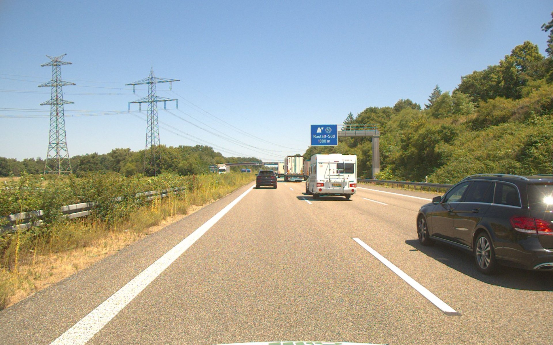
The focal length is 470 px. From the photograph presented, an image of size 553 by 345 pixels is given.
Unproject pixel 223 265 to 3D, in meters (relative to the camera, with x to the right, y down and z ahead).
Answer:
(-0.94, 1.49, 7.59)

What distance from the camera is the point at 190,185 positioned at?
24048 millimetres

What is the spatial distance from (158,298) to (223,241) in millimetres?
4523

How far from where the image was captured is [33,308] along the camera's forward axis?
5191 mm

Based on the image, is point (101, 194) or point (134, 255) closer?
point (134, 255)

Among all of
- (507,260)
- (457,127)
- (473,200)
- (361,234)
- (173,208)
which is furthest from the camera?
(457,127)

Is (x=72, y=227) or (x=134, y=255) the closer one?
(x=134, y=255)

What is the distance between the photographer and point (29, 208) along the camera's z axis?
7768mm

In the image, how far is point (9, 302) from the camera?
207 inches

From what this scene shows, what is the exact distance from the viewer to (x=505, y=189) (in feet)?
22.6

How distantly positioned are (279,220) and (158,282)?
8437mm

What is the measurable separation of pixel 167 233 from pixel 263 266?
4.76 m

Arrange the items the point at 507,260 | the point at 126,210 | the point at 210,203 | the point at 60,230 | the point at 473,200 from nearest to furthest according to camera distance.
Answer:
1. the point at 507,260
2. the point at 473,200
3. the point at 60,230
4. the point at 126,210
5. the point at 210,203

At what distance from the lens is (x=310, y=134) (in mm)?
68134

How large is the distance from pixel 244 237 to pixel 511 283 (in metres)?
5.99

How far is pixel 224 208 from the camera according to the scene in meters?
19.1

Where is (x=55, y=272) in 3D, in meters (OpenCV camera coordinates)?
(-3.28, 1.43, 6.76)

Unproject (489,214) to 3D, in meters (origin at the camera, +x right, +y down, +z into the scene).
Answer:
(3.21, 0.65, 7.16)

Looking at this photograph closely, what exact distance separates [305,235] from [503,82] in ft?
246

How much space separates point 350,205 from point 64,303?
58.0ft

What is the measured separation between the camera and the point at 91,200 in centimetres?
1124

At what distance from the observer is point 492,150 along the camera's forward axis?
3769 cm

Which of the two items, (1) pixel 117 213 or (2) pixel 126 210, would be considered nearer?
(1) pixel 117 213
